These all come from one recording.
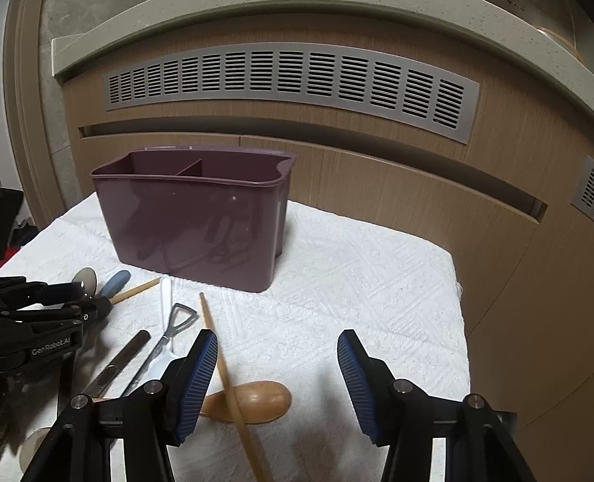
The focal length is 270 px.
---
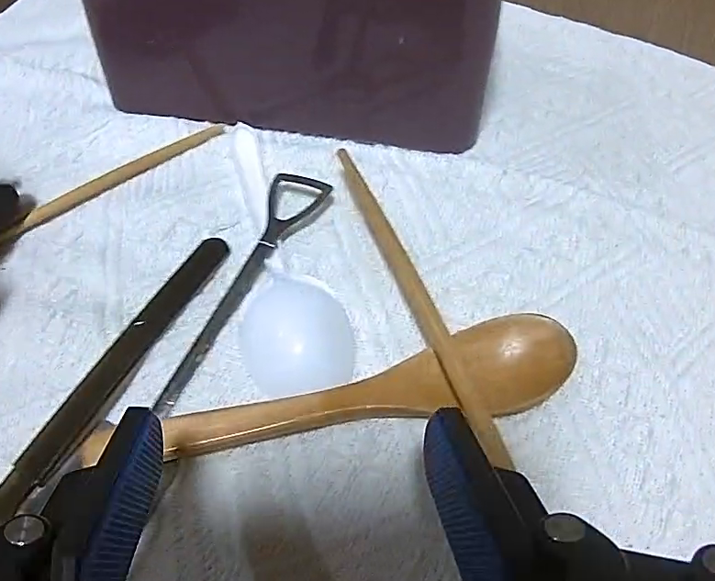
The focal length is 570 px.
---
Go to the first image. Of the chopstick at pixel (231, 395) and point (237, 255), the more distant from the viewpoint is point (237, 255).
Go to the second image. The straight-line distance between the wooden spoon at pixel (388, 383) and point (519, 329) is 4.2 cm.
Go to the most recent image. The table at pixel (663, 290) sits 18.5 cm from the camera.
